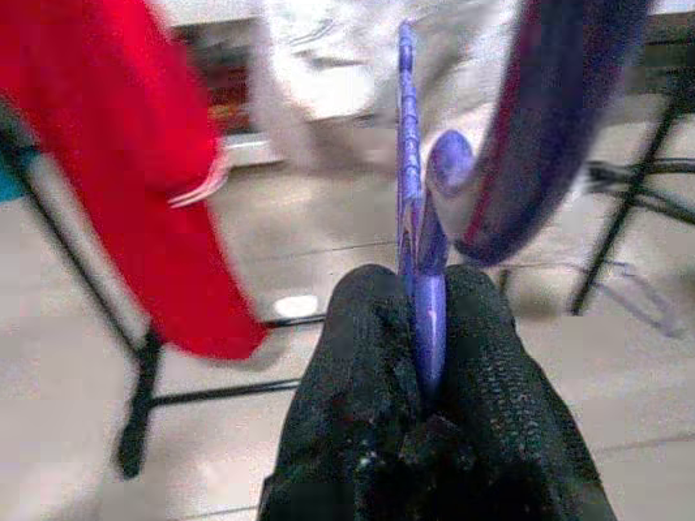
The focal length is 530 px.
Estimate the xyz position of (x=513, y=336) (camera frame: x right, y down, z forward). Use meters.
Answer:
(0.022, 0.010, 0.070)

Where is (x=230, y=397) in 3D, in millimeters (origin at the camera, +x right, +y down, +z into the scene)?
(-197, 230, 906)

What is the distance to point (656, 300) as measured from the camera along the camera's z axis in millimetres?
1012

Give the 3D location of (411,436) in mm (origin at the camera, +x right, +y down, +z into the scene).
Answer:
(7, 20, 60)

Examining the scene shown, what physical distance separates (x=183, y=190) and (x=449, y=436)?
1.560 ft

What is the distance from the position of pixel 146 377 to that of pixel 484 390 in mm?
938

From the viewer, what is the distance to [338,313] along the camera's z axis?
75 millimetres

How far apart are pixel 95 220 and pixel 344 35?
0.382 metres

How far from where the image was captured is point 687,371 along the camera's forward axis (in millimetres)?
909

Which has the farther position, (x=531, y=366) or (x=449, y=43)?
(x=449, y=43)

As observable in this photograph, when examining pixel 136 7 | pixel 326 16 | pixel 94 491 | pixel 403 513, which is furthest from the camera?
pixel 94 491

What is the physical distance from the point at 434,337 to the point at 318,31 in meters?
0.613

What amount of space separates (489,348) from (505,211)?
0.022 metres

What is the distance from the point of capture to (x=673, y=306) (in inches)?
39.55

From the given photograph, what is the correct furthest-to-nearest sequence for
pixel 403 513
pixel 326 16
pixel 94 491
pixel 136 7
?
pixel 94 491 → pixel 326 16 → pixel 136 7 → pixel 403 513

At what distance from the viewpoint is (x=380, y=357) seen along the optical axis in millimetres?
66

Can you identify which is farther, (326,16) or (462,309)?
(326,16)

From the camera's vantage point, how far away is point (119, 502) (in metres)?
0.819

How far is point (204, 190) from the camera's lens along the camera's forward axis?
497 millimetres

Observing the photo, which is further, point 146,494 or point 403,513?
point 146,494

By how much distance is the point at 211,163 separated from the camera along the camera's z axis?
0.480 meters

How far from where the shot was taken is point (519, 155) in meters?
0.046

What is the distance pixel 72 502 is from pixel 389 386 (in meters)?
0.937
